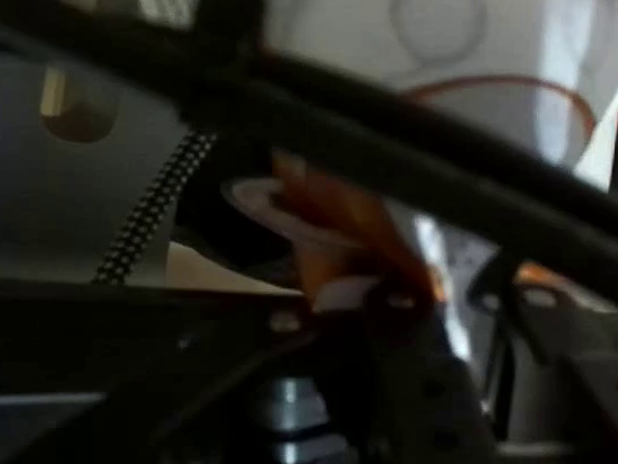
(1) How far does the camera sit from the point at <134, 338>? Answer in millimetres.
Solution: 140
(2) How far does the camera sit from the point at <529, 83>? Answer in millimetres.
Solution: 120
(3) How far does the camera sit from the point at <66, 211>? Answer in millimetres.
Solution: 221
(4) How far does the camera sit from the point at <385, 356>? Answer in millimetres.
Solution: 107
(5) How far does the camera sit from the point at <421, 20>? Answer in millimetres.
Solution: 116
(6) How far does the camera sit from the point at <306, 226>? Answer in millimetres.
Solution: 140
